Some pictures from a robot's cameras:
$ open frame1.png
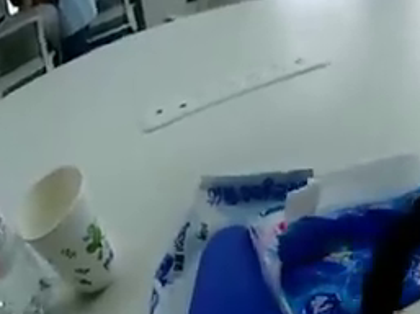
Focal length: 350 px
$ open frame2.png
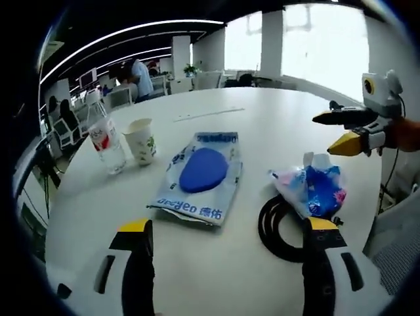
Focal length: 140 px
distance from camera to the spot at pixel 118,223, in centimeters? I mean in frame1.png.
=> The estimated depth of the spot at pixel 118,223 from the camera is 32.9cm.
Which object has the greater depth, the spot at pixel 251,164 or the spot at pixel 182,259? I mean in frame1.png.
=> Of the spot at pixel 251,164 and the spot at pixel 182,259, the more distant from the viewpoint is the spot at pixel 251,164.
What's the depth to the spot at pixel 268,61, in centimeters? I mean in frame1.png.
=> Looking through the camera, the spot at pixel 268,61 is about 55.6cm away.
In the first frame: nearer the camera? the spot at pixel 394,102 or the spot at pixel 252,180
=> The spot at pixel 394,102 and the spot at pixel 252,180 differ in depth, and the closer of them is the spot at pixel 252,180.
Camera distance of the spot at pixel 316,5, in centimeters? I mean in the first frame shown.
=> The range from the camera to the spot at pixel 316,5 is 84.1cm.
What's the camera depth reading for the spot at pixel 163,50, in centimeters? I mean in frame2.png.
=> From the lens, the spot at pixel 163,50 is about 394.8cm away.
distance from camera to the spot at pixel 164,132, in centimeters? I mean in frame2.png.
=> Measured from the camera, the spot at pixel 164,132 is 37.7cm away.
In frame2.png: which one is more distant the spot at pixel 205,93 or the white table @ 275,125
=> For the spot at pixel 205,93 versus the white table @ 275,125, the deeper object is the spot at pixel 205,93.
